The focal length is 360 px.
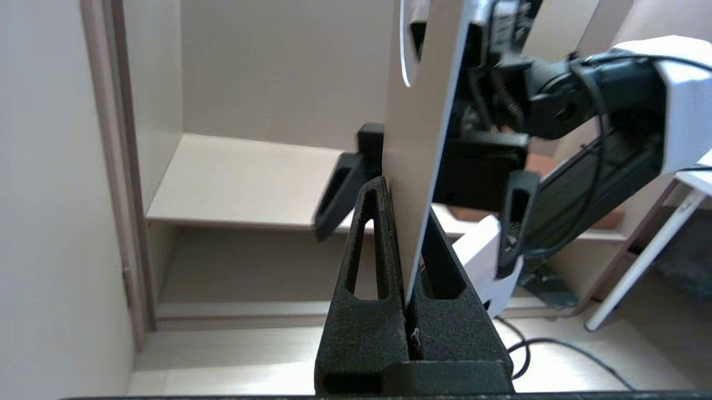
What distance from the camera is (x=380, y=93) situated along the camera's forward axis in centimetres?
119.1

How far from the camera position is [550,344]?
1.153 metres
